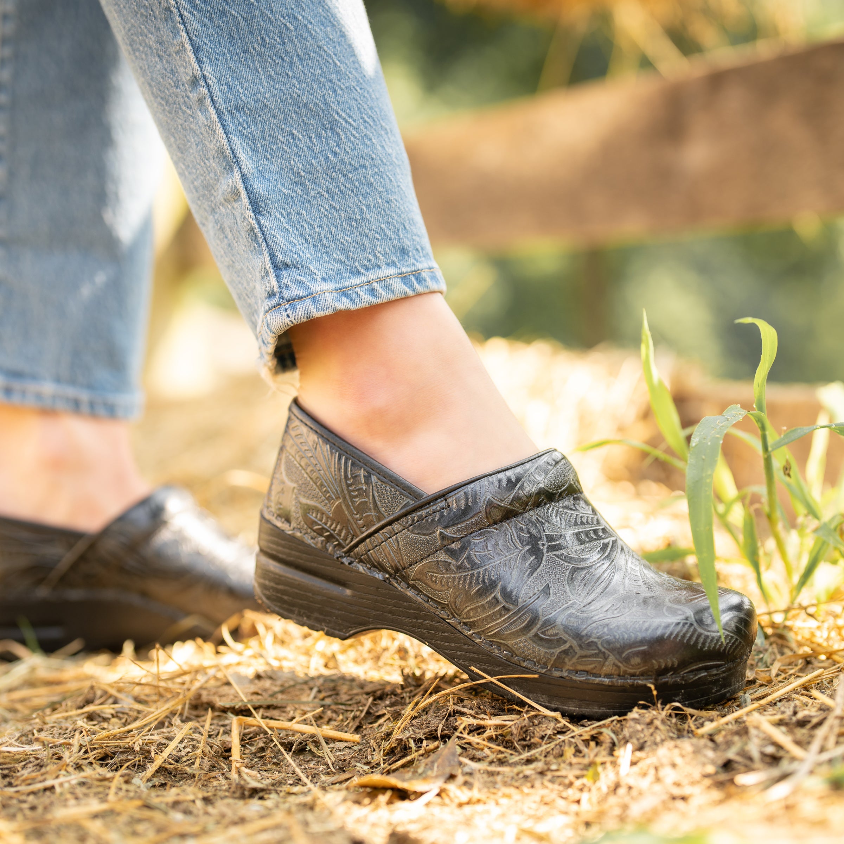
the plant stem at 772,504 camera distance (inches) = 23.3
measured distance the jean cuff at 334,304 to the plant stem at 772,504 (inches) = 10.7
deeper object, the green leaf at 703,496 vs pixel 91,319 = pixel 91,319
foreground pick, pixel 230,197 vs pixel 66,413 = pixel 230,197
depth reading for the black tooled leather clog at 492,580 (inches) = 20.8
